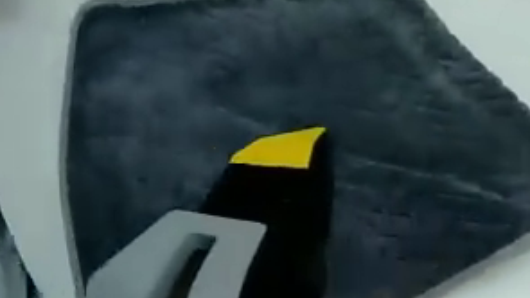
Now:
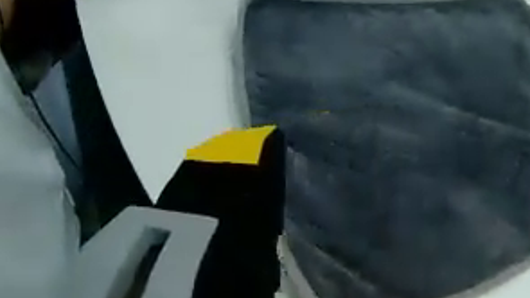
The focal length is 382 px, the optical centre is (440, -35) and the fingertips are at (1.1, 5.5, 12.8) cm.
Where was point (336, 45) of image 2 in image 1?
[166, 56]
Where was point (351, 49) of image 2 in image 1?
[180, 58]
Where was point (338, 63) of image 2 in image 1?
[164, 78]
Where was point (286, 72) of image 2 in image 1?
[110, 94]
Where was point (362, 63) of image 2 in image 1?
[188, 75]
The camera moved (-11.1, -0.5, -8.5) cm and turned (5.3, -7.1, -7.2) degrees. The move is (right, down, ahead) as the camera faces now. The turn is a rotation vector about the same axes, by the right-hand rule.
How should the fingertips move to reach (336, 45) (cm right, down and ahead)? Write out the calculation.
Same point in image 1: (166, 56)
Lens distortion: too large to triangulate
Depth by eye ≈ 36.6 cm
Right of the camera ≈ -10.3 cm
Down from the camera ≈ 8.0 cm
From the fingertips = (right, down, depth) - fingertips = (-10.3, 8.0, 36.6) - (1.1, 5.5, 12.8) = (-11.4, 2.5, 23.8) cm
Between the fingers? no
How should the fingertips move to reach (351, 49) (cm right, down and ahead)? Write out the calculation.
Same point in image 1: (180, 58)
Lens distortion: too large to triangulate
Depth by eye ≈ 36.7 cm
Right of the camera ≈ -8.9 cm
Down from the camera ≈ 8.4 cm
From the fingertips = (right, down, depth) - fingertips = (-8.9, 8.4, 36.7) - (1.1, 5.5, 12.8) = (-10.0, 2.9, 23.9) cm
Between the fingers? no
